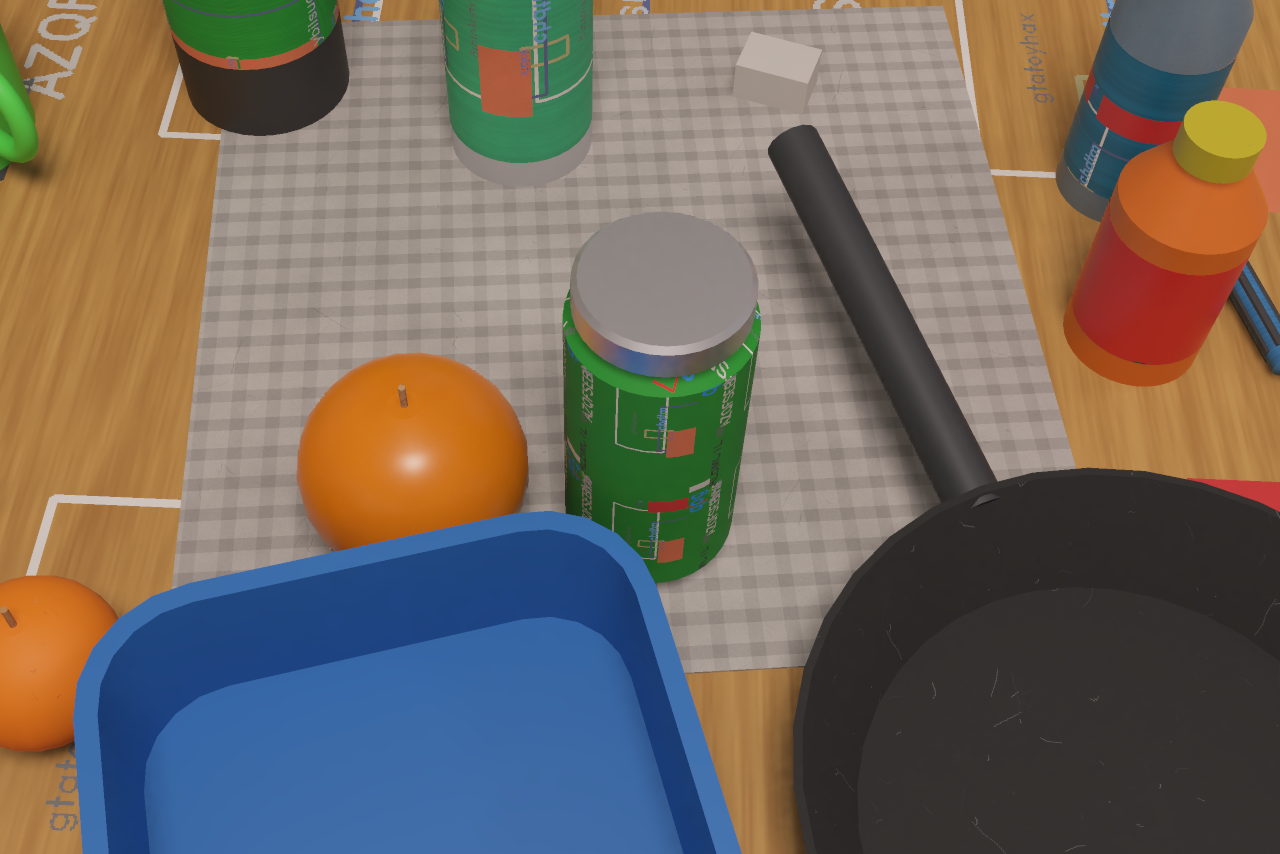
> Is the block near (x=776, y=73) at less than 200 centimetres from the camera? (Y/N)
Y
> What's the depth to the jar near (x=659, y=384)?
48.0 centimetres
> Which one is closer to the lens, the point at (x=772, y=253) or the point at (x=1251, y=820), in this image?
the point at (x=1251, y=820)
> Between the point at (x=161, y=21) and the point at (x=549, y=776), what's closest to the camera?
the point at (x=549, y=776)
